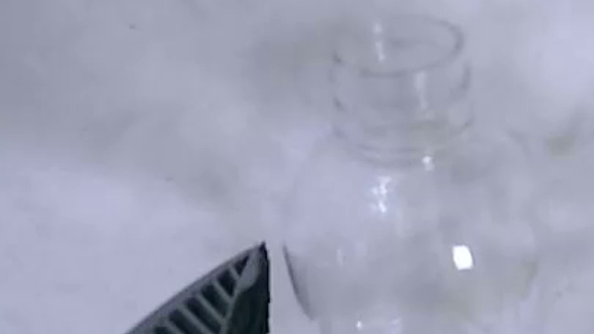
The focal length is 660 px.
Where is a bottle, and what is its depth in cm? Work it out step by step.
Pixel: (409, 239)
Opposite edges: (290, 270), (535, 260)
Apparent size = sqrt((535 - 290)^2 + (270 - 260)^2) = 245 px
True size: about 5.1 cm
Distance from the camera = focal length * true size / apparent size = 660 * 5.1 / 245 = 13.7 cm
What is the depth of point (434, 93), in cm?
12.1
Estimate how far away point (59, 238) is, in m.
0.148
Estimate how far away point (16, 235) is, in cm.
14.8
